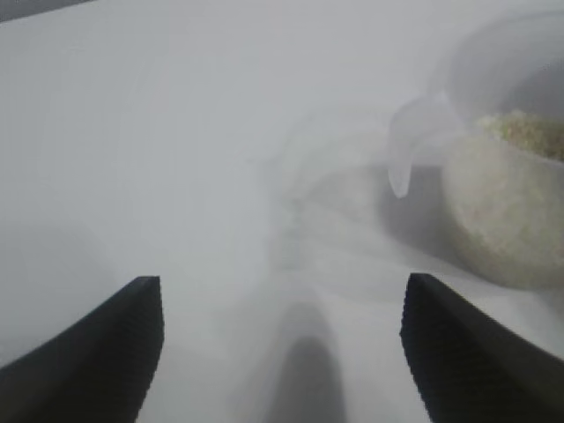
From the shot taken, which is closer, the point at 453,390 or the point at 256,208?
the point at 453,390

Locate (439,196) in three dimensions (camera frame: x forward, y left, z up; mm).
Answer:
(208, -69, 1)

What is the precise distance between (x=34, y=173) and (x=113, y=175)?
5.3 centimetres

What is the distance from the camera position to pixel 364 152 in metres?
0.23

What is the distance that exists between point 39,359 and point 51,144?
238 mm

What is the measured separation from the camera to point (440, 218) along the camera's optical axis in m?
0.20

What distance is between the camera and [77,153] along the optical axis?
27.5 cm

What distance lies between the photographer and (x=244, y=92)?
28.4 cm

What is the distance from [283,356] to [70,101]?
238 millimetres

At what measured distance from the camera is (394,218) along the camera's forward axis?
205mm

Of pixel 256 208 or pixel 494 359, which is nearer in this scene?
pixel 494 359

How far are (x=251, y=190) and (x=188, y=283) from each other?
5.7cm

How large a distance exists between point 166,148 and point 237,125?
0.04m

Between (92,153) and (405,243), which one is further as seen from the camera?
(92,153)

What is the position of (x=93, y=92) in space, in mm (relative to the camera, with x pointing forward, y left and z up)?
(314, 133, 73)

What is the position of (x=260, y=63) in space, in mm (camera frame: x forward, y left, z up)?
(302, 18, 91)

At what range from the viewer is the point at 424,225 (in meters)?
0.20

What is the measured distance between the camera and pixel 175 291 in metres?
0.20

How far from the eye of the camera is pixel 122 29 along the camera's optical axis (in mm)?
364

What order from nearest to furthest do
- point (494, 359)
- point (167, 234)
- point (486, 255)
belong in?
point (494, 359) → point (486, 255) → point (167, 234)

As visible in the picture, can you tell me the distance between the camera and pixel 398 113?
0.818 feet

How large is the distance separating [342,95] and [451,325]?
0.19 metres

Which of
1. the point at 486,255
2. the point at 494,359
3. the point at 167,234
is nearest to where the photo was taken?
the point at 494,359
